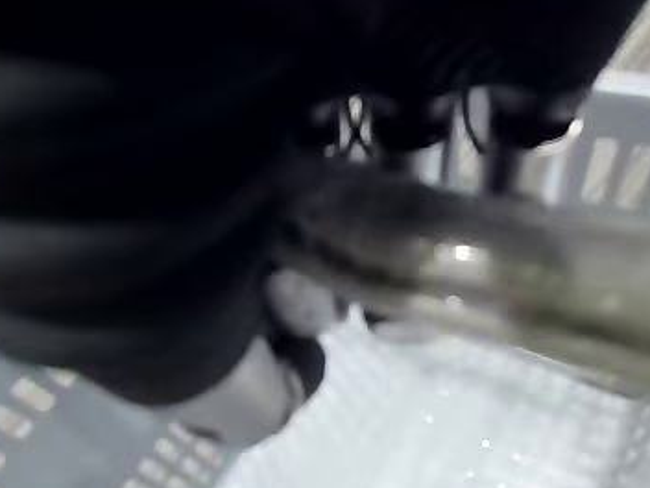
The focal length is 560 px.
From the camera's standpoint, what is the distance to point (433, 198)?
0.267 feet

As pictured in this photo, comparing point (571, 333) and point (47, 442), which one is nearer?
point (571, 333)

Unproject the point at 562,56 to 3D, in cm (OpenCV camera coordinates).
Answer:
(3.3, -2.5, 8.2)

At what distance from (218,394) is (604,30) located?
7.5 cm

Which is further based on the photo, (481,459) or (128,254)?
(481,459)

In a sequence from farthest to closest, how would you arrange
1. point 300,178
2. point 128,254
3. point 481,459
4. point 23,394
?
1. point 481,459
2. point 23,394
3. point 300,178
4. point 128,254

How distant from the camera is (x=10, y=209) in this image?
5.5 centimetres

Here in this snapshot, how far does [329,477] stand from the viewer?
1.058 feet

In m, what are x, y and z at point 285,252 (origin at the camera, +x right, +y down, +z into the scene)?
(-0.006, 0.001, 0.087)

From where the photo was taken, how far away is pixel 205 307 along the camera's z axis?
2.79 inches

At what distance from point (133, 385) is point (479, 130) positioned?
2.86 inches

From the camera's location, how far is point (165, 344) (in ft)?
0.233

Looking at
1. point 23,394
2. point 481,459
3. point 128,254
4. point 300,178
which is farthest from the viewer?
point 481,459

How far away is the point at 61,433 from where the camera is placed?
24.1cm

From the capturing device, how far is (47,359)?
0.226ft

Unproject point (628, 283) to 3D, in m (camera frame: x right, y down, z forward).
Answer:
(0.037, 0.005, 0.068)

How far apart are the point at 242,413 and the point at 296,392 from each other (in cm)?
1.4

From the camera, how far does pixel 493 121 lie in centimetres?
10.1

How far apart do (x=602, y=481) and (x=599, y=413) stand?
0.039 meters

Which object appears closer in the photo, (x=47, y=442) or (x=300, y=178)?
(x=300, y=178)

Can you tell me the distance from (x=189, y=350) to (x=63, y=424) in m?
0.204

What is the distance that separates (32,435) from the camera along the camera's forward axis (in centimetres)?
22.9
